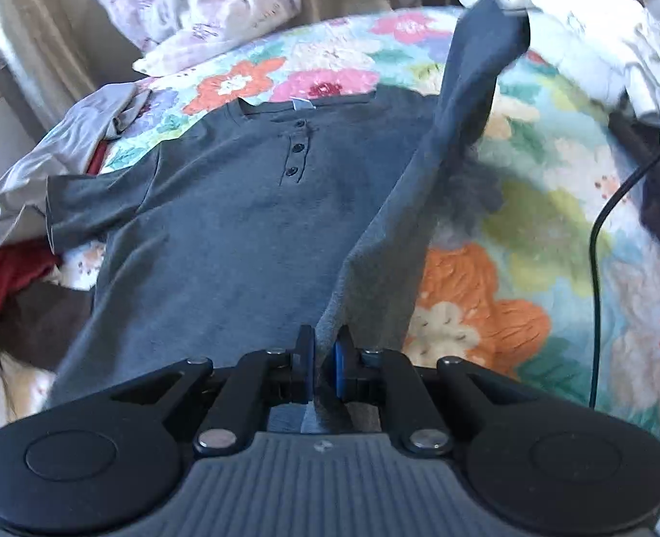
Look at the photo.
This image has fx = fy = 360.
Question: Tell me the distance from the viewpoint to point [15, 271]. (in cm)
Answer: Roughly 31.8 cm.

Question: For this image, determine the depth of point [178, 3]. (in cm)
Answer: Roughly 63.8 cm.

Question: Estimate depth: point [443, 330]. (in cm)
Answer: Roughly 24.8 cm.

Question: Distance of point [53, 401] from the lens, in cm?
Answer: Roughly 23.5 cm.

